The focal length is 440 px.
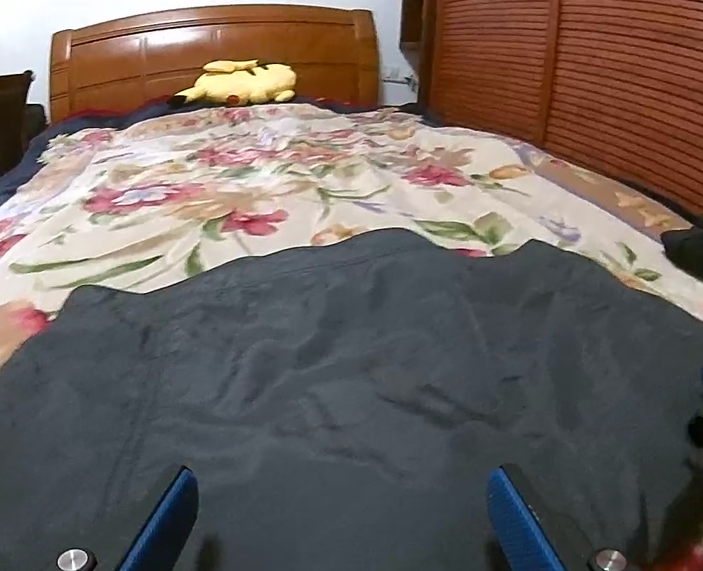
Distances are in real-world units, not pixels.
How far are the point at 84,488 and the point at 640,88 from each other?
3.627 ft

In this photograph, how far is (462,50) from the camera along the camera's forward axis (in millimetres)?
1335

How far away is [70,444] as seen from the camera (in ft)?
0.481

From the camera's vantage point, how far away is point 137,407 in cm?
17.7

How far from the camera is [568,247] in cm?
51.3

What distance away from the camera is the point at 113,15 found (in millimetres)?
1324

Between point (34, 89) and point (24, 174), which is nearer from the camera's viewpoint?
point (24, 174)

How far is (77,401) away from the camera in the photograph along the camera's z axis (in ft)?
0.564

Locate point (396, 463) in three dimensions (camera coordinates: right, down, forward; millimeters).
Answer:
(17, 63, 149)

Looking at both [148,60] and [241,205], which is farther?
[148,60]

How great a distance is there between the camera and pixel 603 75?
848mm

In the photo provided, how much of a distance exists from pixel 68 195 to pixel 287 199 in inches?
16.04

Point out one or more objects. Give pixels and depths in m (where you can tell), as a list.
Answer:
- wooden headboard [210, 52]: 1.484 m
- floral-covered bed [239, 188]: 0.654 m
- large black garment [339, 394]
- yellow plush toy [239, 84]: 1.413 m
- slatted wardrobe [637, 24]

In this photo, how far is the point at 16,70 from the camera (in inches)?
49.02

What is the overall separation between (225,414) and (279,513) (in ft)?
0.202

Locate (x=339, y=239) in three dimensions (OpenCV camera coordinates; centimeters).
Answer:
(-1.3, -5.1, 48.3)

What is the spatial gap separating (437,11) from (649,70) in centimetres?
92.3

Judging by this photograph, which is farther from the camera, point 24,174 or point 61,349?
point 24,174
